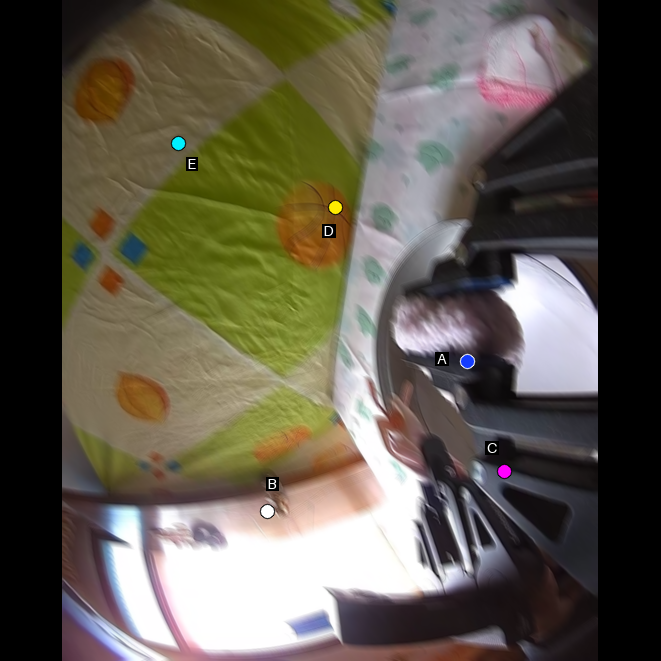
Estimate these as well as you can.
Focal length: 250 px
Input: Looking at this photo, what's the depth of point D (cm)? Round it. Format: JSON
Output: {"value_cm": 39}
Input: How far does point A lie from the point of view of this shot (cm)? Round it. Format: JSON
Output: {"value_cm": 8}
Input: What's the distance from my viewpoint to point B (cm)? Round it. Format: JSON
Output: {"value_cm": 71}
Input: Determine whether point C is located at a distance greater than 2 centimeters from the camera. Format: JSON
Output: {"value": true}
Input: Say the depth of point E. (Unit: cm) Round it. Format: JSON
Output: {"value_cm": 21}
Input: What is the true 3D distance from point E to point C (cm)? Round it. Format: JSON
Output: {"value_cm": 42}
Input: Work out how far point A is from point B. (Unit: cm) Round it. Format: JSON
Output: {"value_cm": 97}
